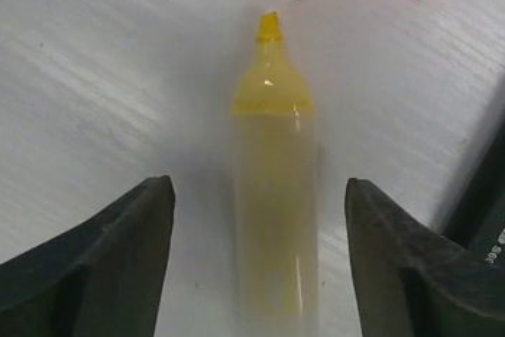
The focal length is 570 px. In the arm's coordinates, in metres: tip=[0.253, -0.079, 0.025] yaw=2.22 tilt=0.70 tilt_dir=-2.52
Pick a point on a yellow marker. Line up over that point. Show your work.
Yellow marker: at (271, 104)
Going straight down, the gripper lands at: (258, 177)
Offset right in the image ≈ 0.004 m
Offset up in the image ≈ 0.022 m
Image right, in the arm's axes = (cos(yaw), sin(yaw)) = (cos(2.22), sin(2.22)) = (-0.605, 0.797)
Image up, in the arm's axes = (-sin(yaw), cos(yaw)) = (-0.797, -0.605)
Move = offset right × image right + offset up × image up = 0.004 × (-0.605, 0.797) + 0.022 × (-0.797, -0.605) = (-0.020, -0.010) m
New position = tip + move = (0.253, -0.079) + (-0.020, -0.010) = (0.233, -0.089) m
Distance to move = √((-0.020)² + (-0.010)²) = 0.022 m
Lined up before moving (within 0.02 m)? 0.022 ≥ 0.02, so no
